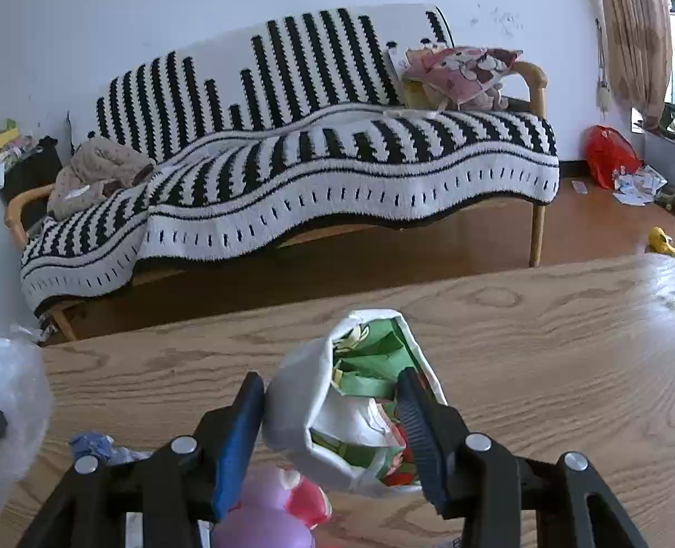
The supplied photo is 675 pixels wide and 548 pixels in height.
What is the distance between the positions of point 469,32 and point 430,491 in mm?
1748

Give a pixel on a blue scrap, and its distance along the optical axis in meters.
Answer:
(94,445), 0.176 meters

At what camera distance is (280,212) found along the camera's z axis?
0.749 metres

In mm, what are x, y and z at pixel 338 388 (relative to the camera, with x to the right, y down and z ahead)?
(0, 35, 99)

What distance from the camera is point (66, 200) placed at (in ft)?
2.855

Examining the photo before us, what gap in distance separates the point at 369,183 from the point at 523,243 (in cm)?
82.2

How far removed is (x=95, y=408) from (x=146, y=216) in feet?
1.911

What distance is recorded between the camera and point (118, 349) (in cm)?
31.8

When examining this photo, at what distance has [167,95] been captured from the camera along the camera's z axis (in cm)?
105.6

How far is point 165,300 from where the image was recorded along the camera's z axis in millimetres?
1227

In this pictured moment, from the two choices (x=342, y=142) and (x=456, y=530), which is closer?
(x=456, y=530)

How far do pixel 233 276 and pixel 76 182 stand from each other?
2.501 ft

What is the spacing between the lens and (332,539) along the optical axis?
14.7 cm

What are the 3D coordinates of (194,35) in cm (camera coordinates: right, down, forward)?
(-56.9, -98.7, 104.6)

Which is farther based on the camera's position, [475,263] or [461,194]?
[475,263]

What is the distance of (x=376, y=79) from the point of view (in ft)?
3.604

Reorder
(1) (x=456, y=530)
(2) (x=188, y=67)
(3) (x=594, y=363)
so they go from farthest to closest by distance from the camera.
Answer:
(2) (x=188, y=67) > (3) (x=594, y=363) > (1) (x=456, y=530)

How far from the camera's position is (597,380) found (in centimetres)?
19.3
